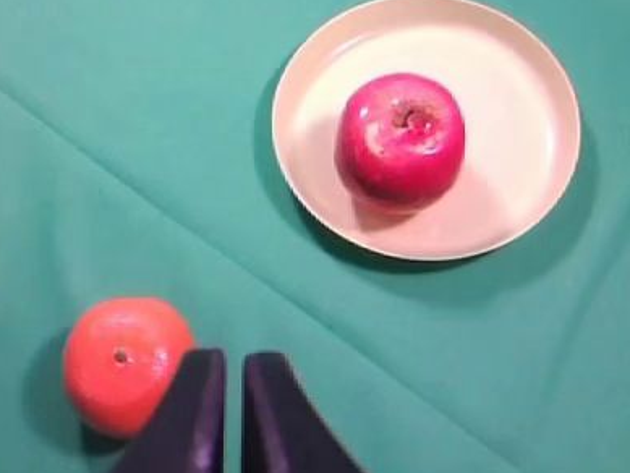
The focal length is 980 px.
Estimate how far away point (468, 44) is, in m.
0.54
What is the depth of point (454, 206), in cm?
50.5
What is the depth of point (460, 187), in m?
0.51
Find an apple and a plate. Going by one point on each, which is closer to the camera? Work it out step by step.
Apple: at (402, 125), depth ≈ 46.4 cm
Plate: at (514, 93), depth ≈ 52.2 cm
Compare the depths: 46.4 < 52.2
Closer to the camera: apple
